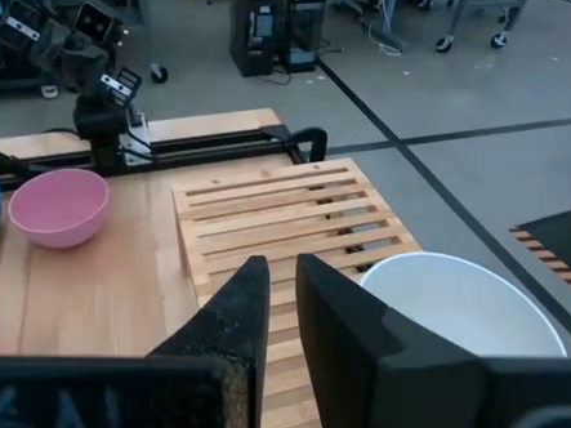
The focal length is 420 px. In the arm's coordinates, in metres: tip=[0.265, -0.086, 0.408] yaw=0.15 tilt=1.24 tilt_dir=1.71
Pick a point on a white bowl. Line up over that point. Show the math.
White bowl: pixel (441, 289)
Going straight down, the gripper lands: below the image
Offset right in the image: about 0.172 m
Offset up in the image: about 0.158 m
Image right, in the arm's axes = (cos(yaw), sin(yaw)) = (cos(0.15), sin(0.15)) = (0.989, 0.149)
Image up, in the arm's axes = (-sin(yaw), cos(yaw)) = (-0.149, 0.989)
Move = offset right * image right + offset up * image up = 0.172 * (0.989, 0.149) + 0.158 * (-0.149, 0.989) = (0.147, 0.182) m
New position = tip + move = (0.265, -0.086) + (0.147, 0.182) = (0.412, 0.096) m
Length of the move = sqrt(0.147^2 + 0.182^2) = 0.234 m
Lined up before the move (within 0.02 m)? 0.234 >= 0.02, so no
